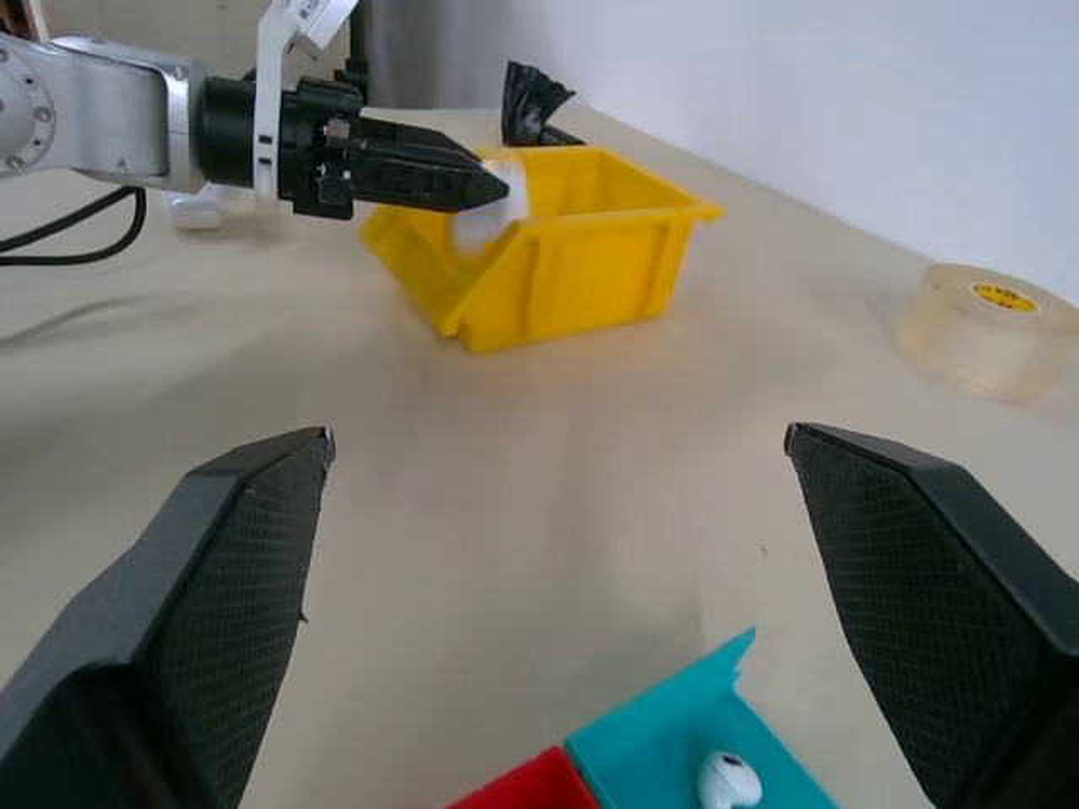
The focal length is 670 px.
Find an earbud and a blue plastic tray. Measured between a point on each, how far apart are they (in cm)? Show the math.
Earbud: pixel (729, 784), depth: about 17.5 cm
Blue plastic tray: pixel (638, 757), depth: about 18.9 cm
Gap in the image plane: about 2.2 cm
Depth gap = 18.9 - 17.5 = 1.4 cm
Distance = sqrt(gap in the image plane^2 + depth gap^2) = sqrt(2.2^2 + 1.4^2) = 2.6 cm
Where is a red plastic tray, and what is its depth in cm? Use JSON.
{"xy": [548, 782], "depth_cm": 15.9}
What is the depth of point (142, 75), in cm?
27.4
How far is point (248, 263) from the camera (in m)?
0.433
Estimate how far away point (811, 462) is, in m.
0.097
